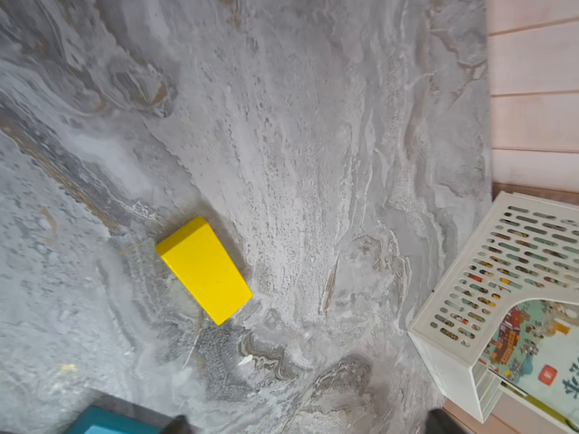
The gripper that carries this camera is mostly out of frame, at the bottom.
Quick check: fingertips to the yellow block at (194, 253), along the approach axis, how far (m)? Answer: 0.085 meters
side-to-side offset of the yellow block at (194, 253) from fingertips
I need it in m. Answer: 0.064 meters left
